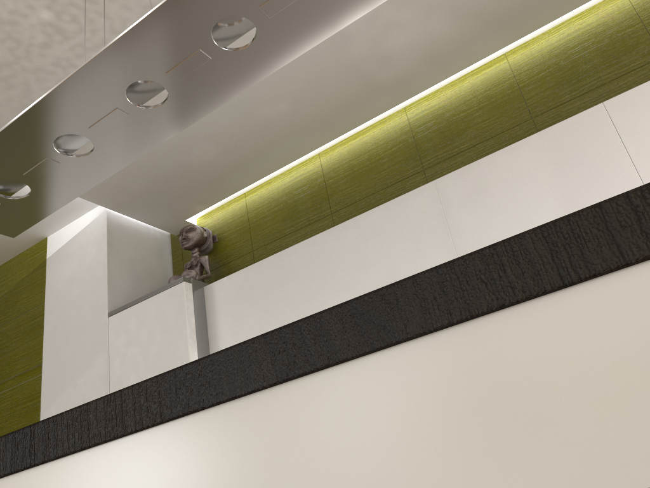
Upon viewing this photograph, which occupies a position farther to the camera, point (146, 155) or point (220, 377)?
point (146, 155)

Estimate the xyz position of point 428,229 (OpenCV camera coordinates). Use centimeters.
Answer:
(40, -6, 218)

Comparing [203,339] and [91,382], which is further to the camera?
[91,382]

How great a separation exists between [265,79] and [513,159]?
3.55 ft

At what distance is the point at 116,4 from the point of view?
76.9 inches

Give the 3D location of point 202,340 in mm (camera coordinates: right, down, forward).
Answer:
(-565, 443, 2591)

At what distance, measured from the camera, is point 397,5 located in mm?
2181

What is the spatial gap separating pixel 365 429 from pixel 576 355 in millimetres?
182

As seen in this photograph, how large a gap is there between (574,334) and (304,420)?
0.25m

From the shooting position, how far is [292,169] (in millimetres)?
3107

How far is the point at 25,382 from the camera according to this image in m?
3.09

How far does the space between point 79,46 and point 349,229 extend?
1.25 m

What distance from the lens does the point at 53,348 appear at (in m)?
3.04

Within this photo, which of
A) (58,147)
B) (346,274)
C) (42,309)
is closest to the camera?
(58,147)

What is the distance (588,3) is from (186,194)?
2.14m

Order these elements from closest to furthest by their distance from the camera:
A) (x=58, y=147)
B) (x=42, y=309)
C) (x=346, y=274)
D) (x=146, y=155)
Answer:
(x=58, y=147)
(x=346, y=274)
(x=146, y=155)
(x=42, y=309)

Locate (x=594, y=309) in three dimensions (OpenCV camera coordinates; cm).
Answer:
(20, 5, 41)

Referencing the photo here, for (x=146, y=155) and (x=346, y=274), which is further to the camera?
(x=146, y=155)

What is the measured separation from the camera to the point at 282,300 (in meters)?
2.46

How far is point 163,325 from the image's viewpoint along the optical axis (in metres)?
2.63

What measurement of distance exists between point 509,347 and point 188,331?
2254mm

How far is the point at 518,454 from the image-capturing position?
1.35 ft

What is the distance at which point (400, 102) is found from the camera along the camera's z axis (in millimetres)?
2713
